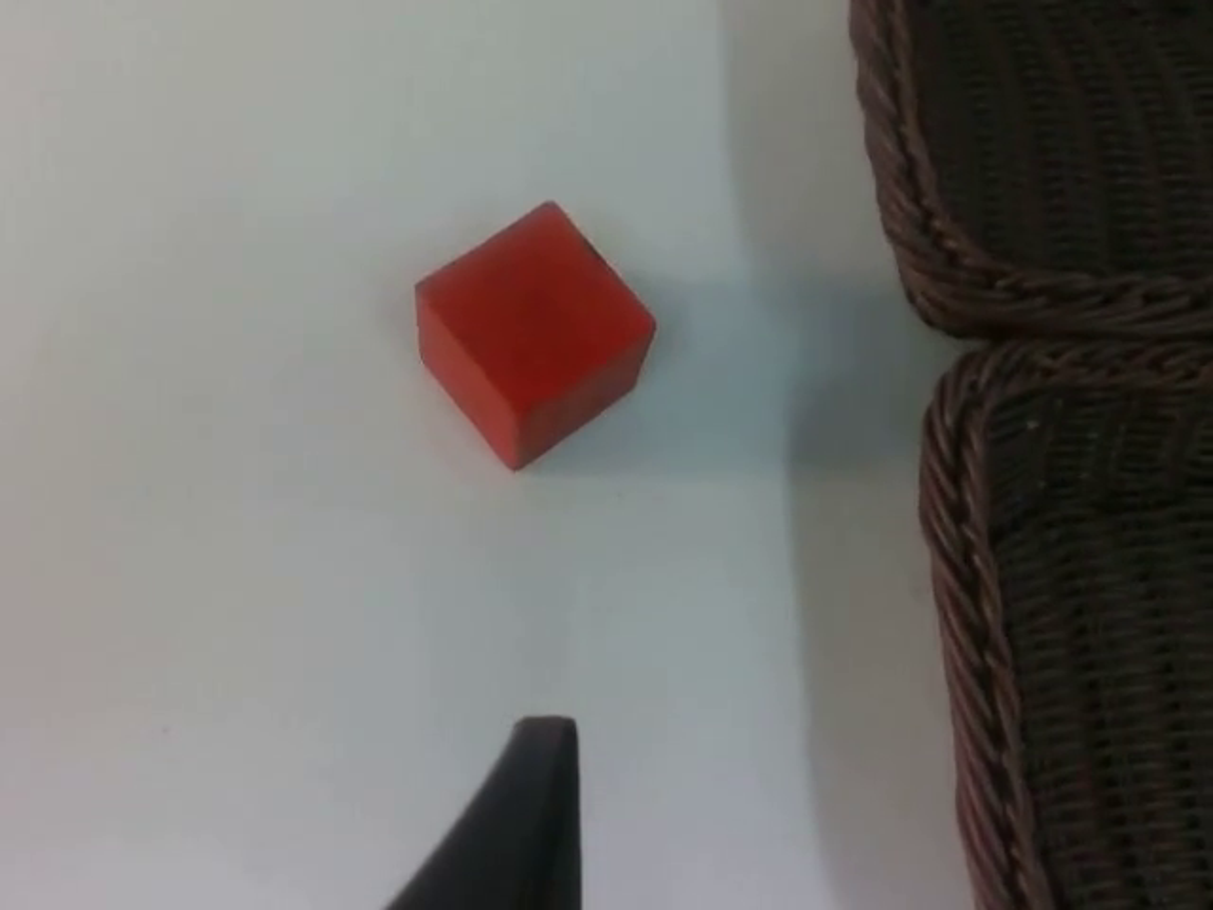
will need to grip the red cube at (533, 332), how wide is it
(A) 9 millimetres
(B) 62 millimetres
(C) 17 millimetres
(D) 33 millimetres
(B) 62 millimetres
